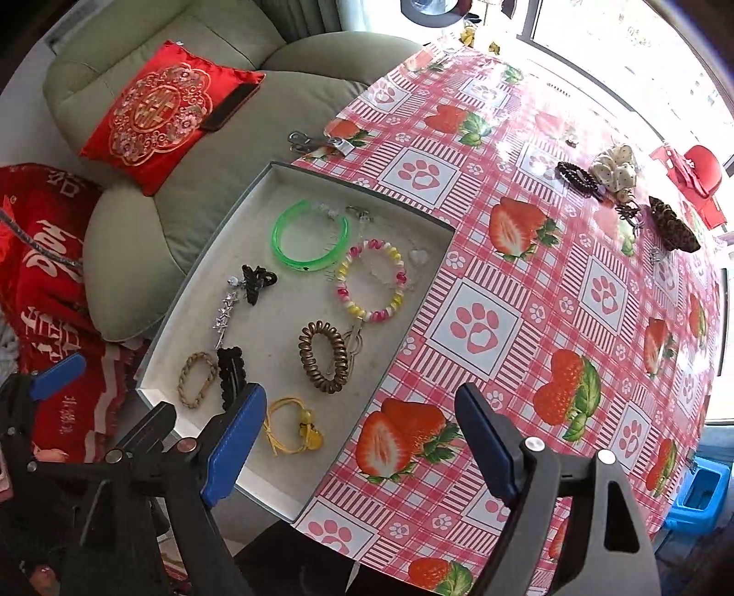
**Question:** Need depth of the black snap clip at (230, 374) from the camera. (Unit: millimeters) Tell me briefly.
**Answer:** Roughly 240 millimeters.

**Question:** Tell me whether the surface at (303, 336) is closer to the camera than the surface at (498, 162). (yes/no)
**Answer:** Yes.

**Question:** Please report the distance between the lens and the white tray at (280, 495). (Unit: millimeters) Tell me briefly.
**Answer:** Close to 215 millimeters.

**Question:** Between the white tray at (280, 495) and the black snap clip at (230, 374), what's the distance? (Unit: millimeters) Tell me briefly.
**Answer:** Around 125 millimeters.

